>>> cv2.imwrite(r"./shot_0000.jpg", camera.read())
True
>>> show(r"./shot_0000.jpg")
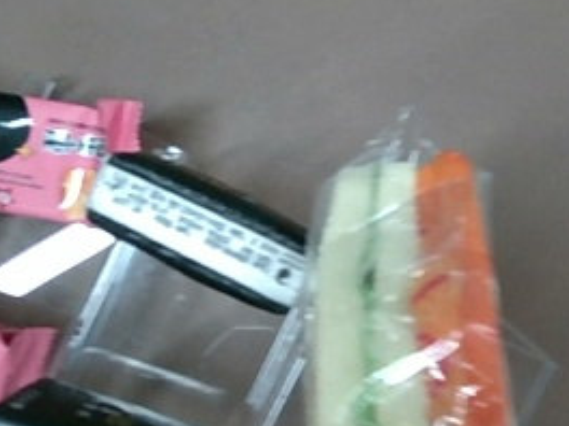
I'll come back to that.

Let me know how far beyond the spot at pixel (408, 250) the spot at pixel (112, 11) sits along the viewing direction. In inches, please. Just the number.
7.6
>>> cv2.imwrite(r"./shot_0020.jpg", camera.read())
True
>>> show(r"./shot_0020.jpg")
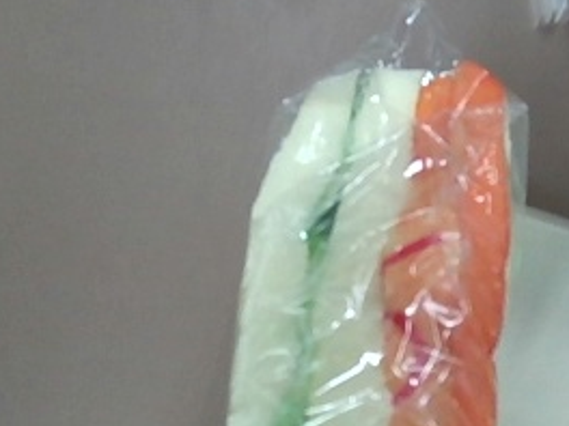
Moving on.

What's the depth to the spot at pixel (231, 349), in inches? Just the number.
18.6
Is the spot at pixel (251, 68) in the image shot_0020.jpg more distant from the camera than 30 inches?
No.
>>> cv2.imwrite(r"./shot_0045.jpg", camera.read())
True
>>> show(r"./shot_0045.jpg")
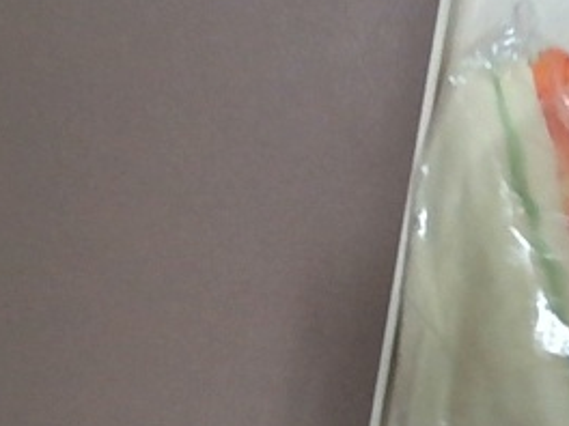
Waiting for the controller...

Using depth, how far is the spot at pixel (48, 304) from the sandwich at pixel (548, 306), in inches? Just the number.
6.9
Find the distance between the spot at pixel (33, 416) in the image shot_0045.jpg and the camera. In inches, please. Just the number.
12.6
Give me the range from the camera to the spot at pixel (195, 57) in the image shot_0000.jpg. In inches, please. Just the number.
16.5
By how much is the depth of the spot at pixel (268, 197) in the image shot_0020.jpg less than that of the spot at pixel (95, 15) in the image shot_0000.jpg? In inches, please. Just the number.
10.9
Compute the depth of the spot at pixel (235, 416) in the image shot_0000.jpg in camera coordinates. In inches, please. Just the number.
16.3
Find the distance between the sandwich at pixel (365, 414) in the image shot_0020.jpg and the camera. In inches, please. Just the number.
4.7
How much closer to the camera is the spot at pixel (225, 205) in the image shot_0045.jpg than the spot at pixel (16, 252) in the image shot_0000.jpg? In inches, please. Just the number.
5.6
